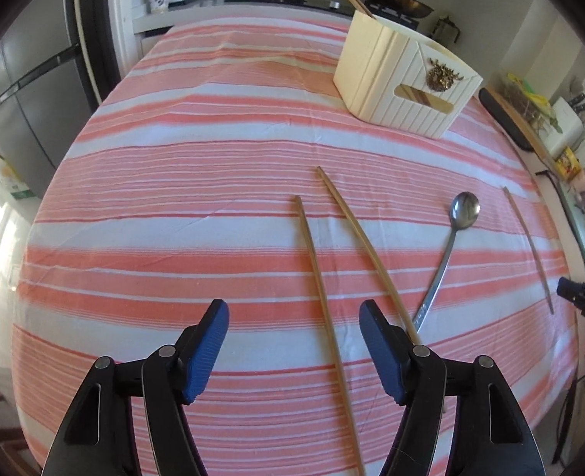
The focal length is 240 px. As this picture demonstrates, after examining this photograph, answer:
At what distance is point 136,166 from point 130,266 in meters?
0.095

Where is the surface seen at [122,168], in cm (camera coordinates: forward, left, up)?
(17.0, 15.5, 6.4)

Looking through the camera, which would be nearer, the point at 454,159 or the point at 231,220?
the point at 231,220

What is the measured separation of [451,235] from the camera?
19.9 cm

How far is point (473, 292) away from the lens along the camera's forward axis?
175 millimetres

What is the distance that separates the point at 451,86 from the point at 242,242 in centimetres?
28.8

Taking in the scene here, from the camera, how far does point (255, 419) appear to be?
0.360ft

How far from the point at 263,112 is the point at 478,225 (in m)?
0.273

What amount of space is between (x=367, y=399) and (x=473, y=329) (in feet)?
0.398

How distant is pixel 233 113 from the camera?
21.8cm

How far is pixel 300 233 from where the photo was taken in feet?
0.562

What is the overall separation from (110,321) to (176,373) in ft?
0.318

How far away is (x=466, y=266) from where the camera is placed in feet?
0.612

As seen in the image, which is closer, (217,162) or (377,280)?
(377,280)

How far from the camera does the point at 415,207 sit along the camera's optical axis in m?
0.205

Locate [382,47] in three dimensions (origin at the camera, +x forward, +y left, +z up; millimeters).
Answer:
(170, -91, 193)

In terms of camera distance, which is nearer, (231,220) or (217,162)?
(231,220)

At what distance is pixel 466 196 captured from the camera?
0.661 feet

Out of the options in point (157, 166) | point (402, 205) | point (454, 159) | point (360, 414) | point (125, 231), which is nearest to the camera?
point (360, 414)

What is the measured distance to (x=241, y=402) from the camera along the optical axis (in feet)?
0.373

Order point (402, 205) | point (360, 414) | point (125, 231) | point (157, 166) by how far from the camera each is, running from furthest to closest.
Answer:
point (402, 205) → point (157, 166) → point (125, 231) → point (360, 414)

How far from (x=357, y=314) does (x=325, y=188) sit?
0.337 feet

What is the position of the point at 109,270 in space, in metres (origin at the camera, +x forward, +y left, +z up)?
(0.132, 0.130, -0.022)
